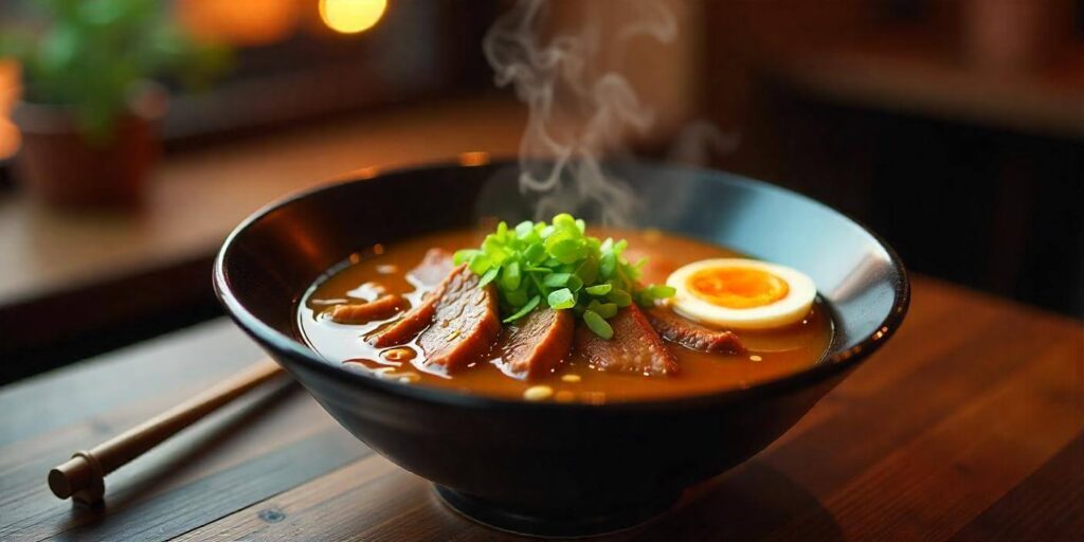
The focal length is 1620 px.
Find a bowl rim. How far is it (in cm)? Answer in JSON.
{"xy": [504, 403], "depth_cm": 40.1}
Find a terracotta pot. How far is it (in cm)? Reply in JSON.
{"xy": [86, 160], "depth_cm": 81.7}
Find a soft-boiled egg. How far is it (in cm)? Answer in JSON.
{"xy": [741, 292], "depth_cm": 55.4}
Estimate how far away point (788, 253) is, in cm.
56.4
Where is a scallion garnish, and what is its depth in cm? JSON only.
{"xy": [559, 272], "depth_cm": 50.1}
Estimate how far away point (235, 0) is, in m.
0.963
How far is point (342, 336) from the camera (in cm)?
51.7
